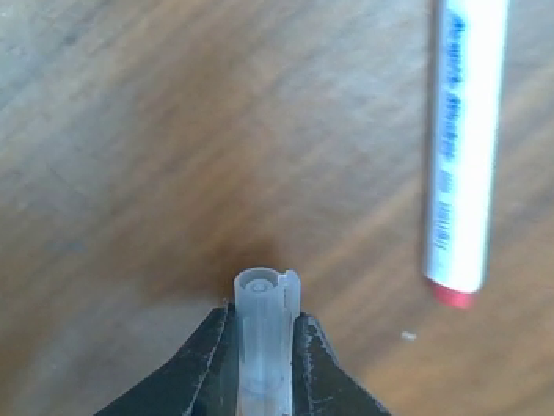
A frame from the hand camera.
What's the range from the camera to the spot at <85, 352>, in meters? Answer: 0.159 m.
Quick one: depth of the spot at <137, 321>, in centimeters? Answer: 15.7 cm.
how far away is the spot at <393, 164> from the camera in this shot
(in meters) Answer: 0.148 m.
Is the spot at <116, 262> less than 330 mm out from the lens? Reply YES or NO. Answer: YES.
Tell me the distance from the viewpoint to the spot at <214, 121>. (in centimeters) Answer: 13.9 cm.
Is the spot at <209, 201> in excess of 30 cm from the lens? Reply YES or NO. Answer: NO.
